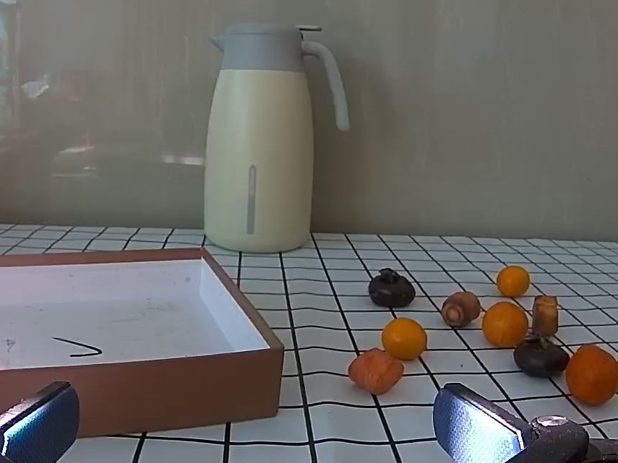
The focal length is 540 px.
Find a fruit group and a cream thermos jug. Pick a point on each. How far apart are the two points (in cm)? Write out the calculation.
Fruit group: pixel (593, 375), depth ~ 30.6 cm
Cream thermos jug: pixel (260, 141), depth ~ 60.4 cm
Gap across the image ~ 30.6 cm
Depth gap = 60.4 - 30.6 = 29.8 cm
Straight-line distance = sqrt(gap across the image**2 + depth gap**2) = sqrt(30.6**2 + 29.8**2) = 42.7 cm
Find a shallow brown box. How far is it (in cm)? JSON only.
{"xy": [156, 339], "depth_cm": 40.4}
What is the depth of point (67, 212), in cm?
76.6
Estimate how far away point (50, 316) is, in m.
0.427
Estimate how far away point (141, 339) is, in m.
0.403
